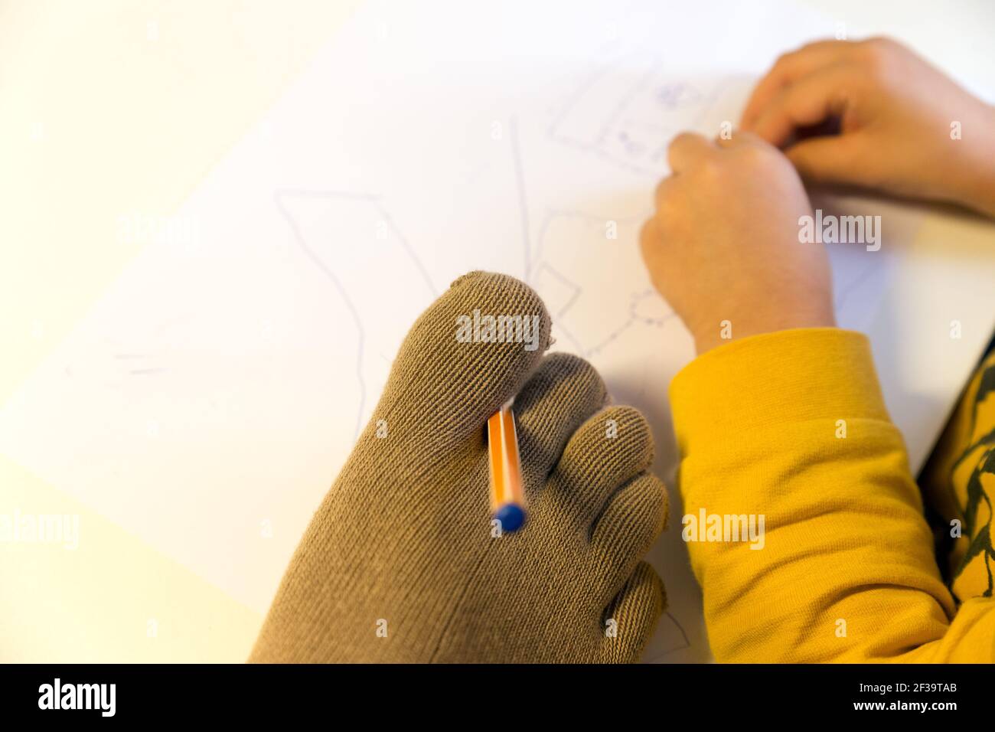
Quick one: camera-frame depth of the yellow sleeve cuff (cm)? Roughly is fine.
37

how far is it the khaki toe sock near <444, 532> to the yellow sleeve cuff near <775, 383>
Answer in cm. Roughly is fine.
13

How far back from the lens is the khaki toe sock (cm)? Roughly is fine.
32

